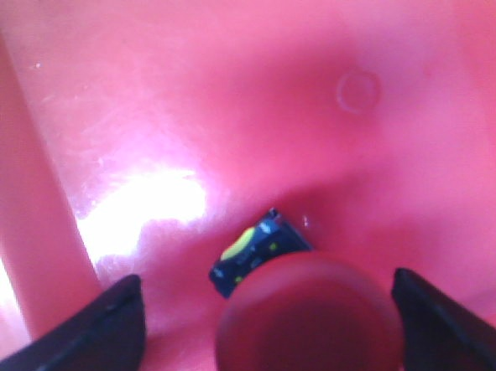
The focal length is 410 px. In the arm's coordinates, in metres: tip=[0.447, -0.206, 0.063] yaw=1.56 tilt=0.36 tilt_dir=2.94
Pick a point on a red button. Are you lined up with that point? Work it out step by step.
Red button: at (305, 331)
Going straight down, the gripper lands at: (276, 304)
Gap right in the picture ≈ 0.003 m
Gap up in the picture ≈ 0.005 m (measured in the arm's xy plane; from this camera angle, the point appears below the landing spot)
Picture right, in the arm's axes = (cos(yaw), sin(yaw)) = (cos(1.56), sin(1.56)) = (0.011, 1.000)
Picture up, in the arm's axes = (-sin(yaw), cos(yaw)) = (-1.000, 0.011)
Move = gap right × picture right + gap up × picture up = 0.003 × (0.011, 1.000) + 0.005 × (-1.000, 0.011) = (-0.005, 0.003) m
New position = tip + move = (0.447, -0.206) + (-0.005, 0.003) = (0.442, -0.203) m
Distance to move = √((-0.005)² + 0.003²) = 0.006 m
Lined up (within 0.02 m)? 0.006 < 0.02, so yes
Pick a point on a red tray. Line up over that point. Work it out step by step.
Red tray: at (252, 109)
Going straight down, the gripper lands at: (276, 304)
Gap right in the picture ≈ -0.005 m
Gap up in the picture ≈ 0.063 m
Picture right, in the arm's axes = (cos(yaw), sin(yaw)) = (cos(1.56), sin(1.56)) = (0.011, 1.000)
Picture up, in the arm's axes = (-sin(yaw), cos(yaw)) = (-1.000, 0.011)
Move = gap right × picture right + gap up × picture up = -0.005 × (0.011, 1.000) + 0.063 × (-1.000, 0.011) = (-0.063, -0.004) m
New position = tip + move = (0.447, -0.206) + (-0.063, -0.004) = (0.384, -0.210) m
Distance to move = √((-0.063)² + (-0.004)²) = 0.063 m
Already lined up (within 0.02 m)? 0.063 ≥ 0.02, so no
